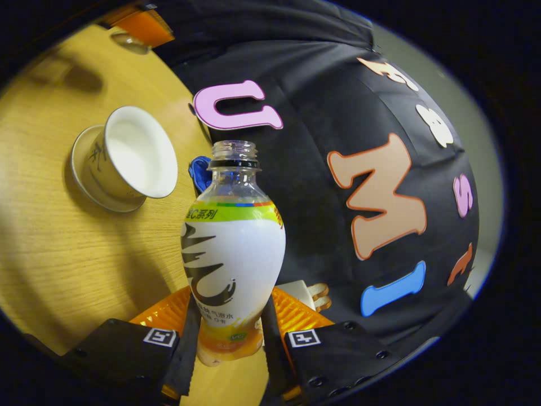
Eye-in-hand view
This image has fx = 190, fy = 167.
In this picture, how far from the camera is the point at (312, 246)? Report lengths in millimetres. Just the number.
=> 518
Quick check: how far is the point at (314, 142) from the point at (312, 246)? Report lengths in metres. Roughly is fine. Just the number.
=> 0.36
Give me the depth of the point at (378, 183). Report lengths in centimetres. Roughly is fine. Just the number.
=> 49
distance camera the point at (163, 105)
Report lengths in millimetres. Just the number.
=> 300
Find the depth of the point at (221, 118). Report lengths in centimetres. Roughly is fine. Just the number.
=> 53
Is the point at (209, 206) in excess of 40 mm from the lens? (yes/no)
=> Yes
